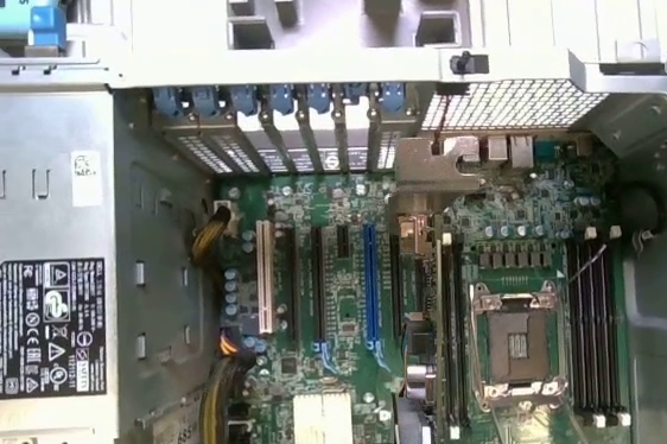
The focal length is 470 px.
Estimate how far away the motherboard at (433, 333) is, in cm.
36.9
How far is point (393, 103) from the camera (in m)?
0.256
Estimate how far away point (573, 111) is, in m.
0.313
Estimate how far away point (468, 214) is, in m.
0.378
